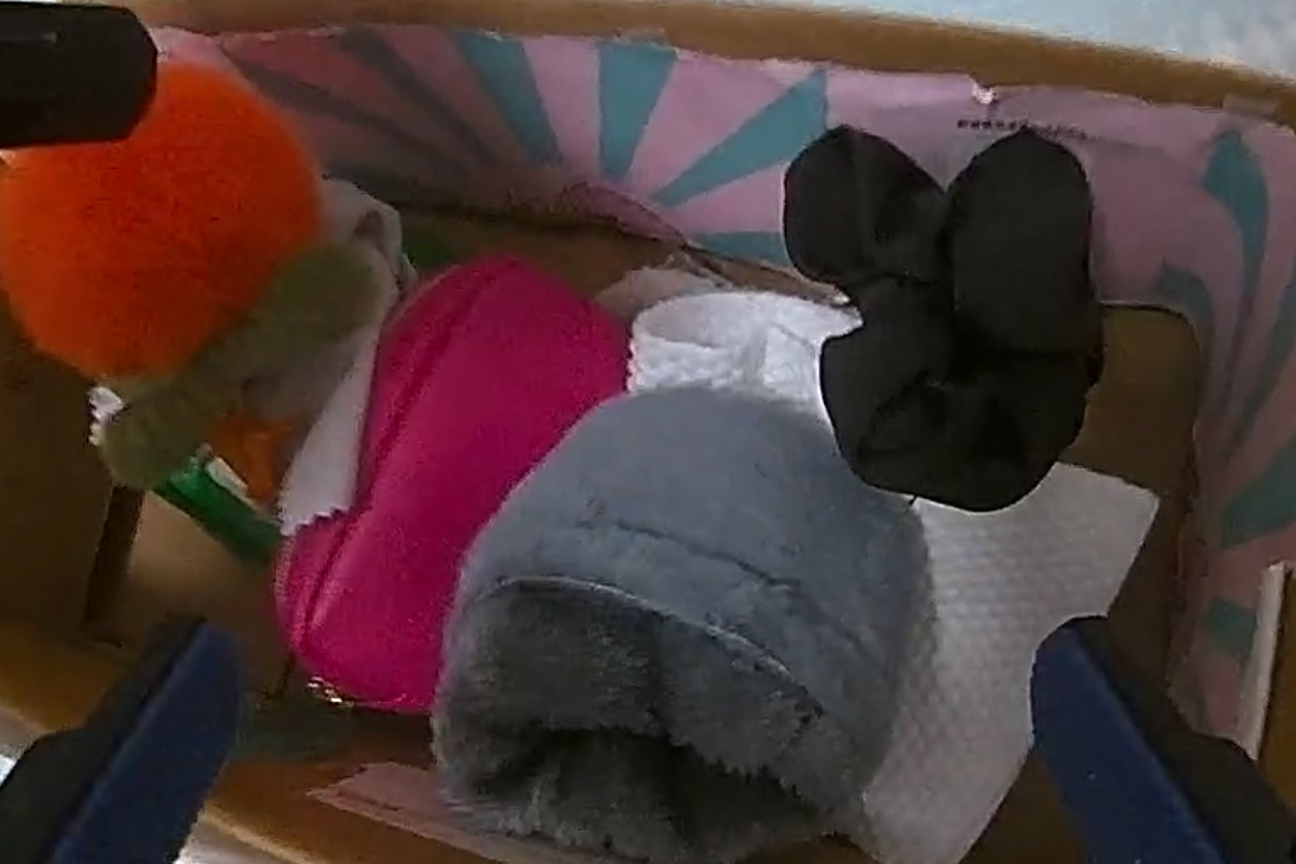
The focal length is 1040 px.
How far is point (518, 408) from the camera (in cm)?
20.8
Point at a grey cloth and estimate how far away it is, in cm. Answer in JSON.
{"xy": [686, 626], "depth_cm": 15.8}
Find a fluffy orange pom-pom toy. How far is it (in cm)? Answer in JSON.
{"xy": [139, 246], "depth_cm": 18.5}
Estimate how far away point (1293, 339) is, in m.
0.16
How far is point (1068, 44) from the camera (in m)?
0.17
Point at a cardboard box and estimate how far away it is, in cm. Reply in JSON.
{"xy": [9, 574], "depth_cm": 24.3}
